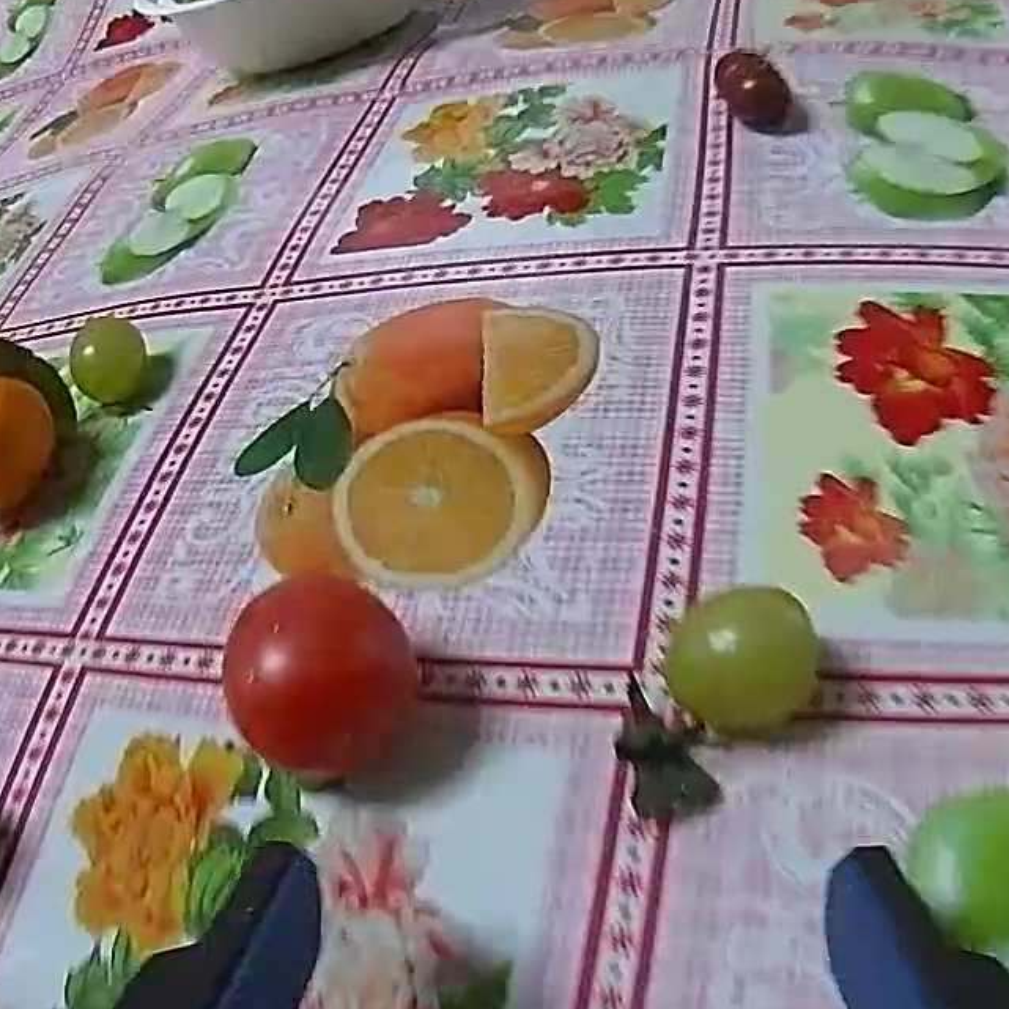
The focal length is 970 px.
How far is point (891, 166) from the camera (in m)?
0.24
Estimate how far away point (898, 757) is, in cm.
14.5
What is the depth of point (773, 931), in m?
0.13
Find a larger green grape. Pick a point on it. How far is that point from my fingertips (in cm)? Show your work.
Where the fingertips would meet: at (577, 875), depth ≈ 12.9 cm
Larger green grape: at (742, 660), depth ≈ 14.2 cm
Forward = object depth − fingertip depth = 14.2 − 12.9 = 1.3 cm
Right of the fingertips ≈ 2.4 cm
Down from the fingertips ≈ -2.9 cm
Straight-line distance = √(forward² + right² + down²) = √(1.3² + 2.4² + (-2.9)²) = 4.0 cm
